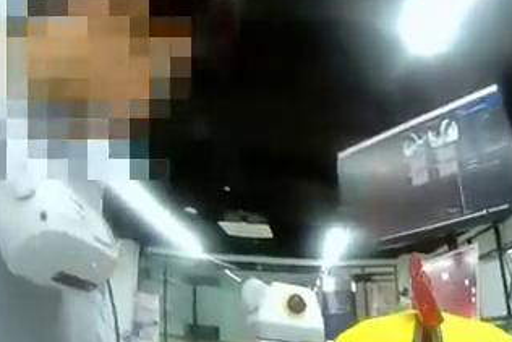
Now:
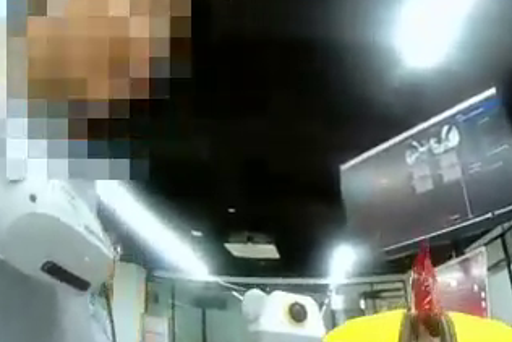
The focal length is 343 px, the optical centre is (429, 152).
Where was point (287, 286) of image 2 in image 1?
[282, 268]
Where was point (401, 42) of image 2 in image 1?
[403, 31]
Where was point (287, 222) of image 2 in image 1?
[282, 202]
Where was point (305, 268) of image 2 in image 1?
[298, 248]
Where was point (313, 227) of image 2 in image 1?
[308, 208]
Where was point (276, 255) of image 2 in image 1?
[269, 234]
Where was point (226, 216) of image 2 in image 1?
[221, 195]
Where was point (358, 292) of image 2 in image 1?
[350, 274]
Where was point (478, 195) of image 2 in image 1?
[474, 191]
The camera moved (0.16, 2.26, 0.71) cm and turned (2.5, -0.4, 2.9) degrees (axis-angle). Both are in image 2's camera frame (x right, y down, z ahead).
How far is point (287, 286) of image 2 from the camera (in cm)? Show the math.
Match in image 1: (282, 268)
Lens distortion: too large to triangulate
Depth ≈ 507.4 cm
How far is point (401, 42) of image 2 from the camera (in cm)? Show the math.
Match in image 1: (403, 31)
Lens distortion: too large to triangulate
Depth ≈ 216.8 cm
